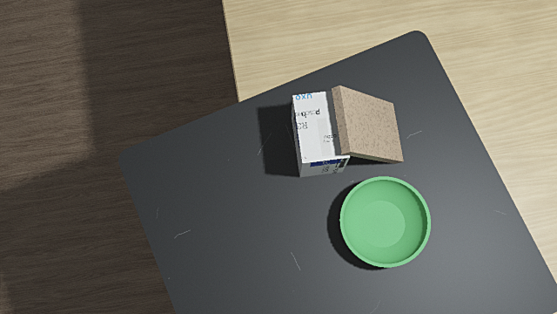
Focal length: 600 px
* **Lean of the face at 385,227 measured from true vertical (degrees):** 90
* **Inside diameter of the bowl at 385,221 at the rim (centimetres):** 10.7
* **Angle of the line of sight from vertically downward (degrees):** 13
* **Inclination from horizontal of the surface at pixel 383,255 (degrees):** 42
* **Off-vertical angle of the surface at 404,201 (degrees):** 48
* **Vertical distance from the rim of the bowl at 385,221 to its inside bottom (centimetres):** 2.9
